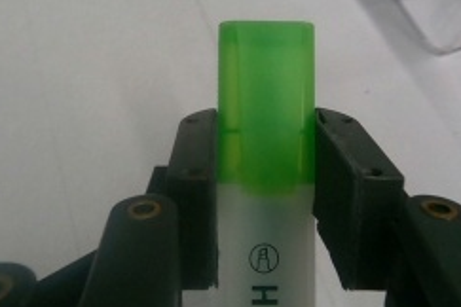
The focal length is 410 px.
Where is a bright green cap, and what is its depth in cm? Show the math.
Position in the image: (266, 110)
Endpoints: (266, 21), (266, 194)
Size in the image = 194 - 21 = 173 px
True size: about 3.9 cm
Depth = focal length * true size / size in the image = 410 * 3.9 / 173 = 9.2 cm
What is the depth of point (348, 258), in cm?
7.7
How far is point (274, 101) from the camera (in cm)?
9.2
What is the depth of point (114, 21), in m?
0.23
